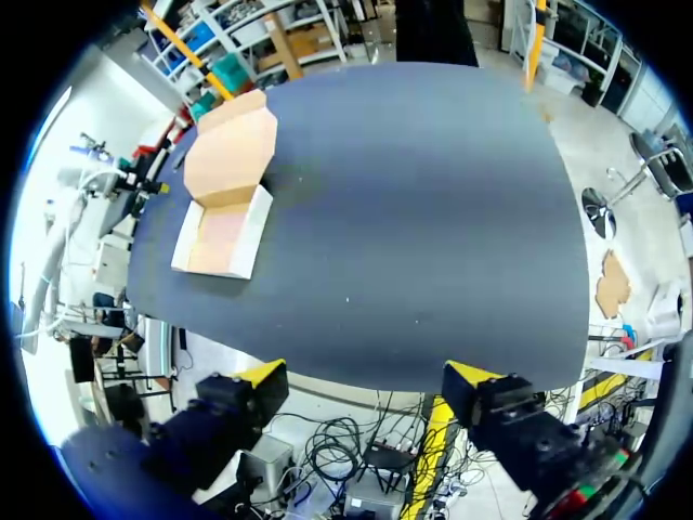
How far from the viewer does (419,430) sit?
2.558ft

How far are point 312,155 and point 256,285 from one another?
0.237 metres

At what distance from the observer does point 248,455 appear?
2.223 ft

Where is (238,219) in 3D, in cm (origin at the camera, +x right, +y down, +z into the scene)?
(-21.9, -10.3, 35.1)

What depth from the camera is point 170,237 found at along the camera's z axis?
41.5 cm

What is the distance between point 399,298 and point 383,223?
0.323 feet

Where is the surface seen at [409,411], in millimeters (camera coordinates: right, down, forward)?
(199, 558, 819)

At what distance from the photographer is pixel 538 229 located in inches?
9.39

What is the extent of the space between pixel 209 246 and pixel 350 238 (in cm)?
28.1

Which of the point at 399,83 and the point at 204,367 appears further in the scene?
the point at 204,367

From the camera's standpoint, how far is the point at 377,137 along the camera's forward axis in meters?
0.325

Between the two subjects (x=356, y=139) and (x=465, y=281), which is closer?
(x=465, y=281)

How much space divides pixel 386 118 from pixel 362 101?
8.9cm

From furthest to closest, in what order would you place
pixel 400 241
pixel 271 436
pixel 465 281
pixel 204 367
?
pixel 204 367 > pixel 271 436 > pixel 400 241 > pixel 465 281

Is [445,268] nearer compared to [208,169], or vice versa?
[445,268]

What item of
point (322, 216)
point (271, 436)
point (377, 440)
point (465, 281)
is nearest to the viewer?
point (465, 281)

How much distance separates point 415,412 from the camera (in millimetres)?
813

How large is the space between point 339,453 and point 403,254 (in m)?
0.969

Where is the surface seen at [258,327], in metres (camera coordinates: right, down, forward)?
(-0.150, 0.072, 0.299)

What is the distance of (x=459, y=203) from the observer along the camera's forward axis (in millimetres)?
271

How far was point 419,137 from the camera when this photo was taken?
0.308 meters

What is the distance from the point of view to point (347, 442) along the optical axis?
0.809 m

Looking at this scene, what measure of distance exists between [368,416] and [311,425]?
27.6cm
